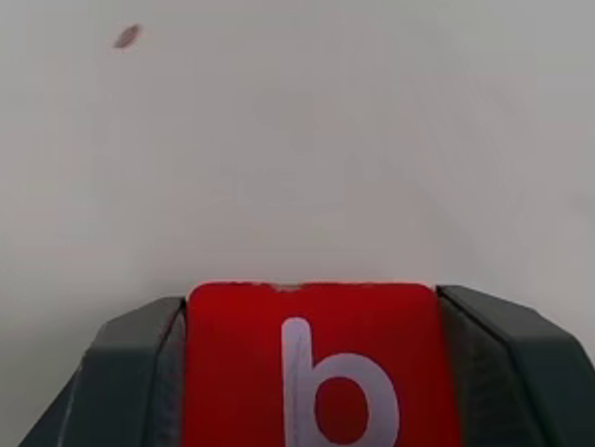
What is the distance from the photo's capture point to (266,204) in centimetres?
12.3

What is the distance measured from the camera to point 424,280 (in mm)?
118

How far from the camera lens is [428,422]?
0.089 m

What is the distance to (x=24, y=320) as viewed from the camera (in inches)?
4.27

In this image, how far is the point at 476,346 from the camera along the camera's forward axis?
8.5cm

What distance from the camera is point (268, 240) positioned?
0.393 feet

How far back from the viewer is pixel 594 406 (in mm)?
68

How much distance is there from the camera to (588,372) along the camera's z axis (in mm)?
72

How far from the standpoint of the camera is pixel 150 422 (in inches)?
2.73
